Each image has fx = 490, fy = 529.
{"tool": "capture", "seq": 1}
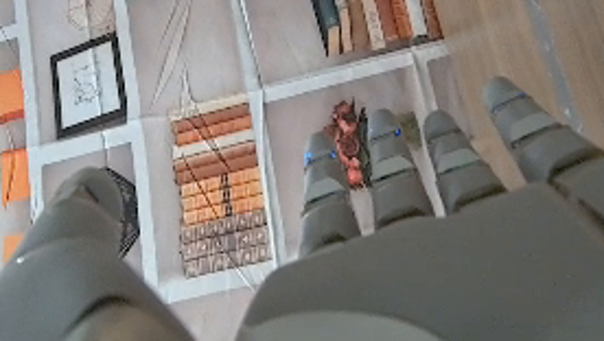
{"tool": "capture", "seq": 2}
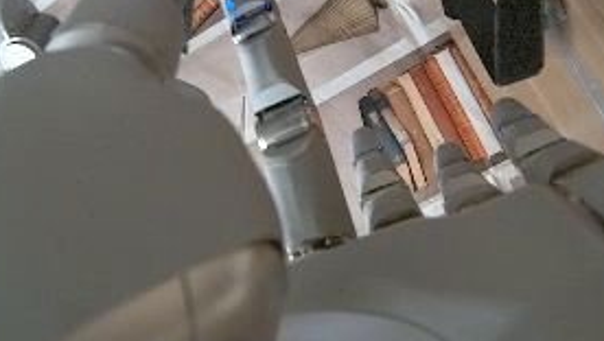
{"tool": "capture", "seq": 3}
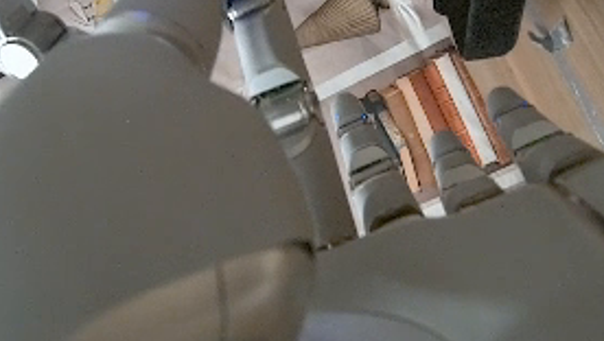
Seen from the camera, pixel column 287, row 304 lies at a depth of 5.2 cm.
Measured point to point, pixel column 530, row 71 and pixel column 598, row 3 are 13.2 cm apart.
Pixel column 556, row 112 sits 33.1 cm from the camera.
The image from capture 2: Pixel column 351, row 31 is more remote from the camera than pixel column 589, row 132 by 28.1 cm.
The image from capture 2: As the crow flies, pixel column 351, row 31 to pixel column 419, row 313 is 56.4 cm.
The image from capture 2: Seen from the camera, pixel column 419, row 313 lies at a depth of 6.3 cm.
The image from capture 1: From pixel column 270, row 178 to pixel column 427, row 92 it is 20.3 cm.
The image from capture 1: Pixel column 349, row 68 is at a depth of 56.5 cm.
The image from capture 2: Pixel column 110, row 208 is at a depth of 5.1 cm.
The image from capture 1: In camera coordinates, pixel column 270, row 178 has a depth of 57.5 cm.
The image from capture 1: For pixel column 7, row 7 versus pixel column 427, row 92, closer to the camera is pixel column 427, row 92.
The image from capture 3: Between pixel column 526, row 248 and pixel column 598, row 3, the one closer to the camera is pixel column 526, row 248.
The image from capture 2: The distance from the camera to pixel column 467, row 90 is 54.8 cm.
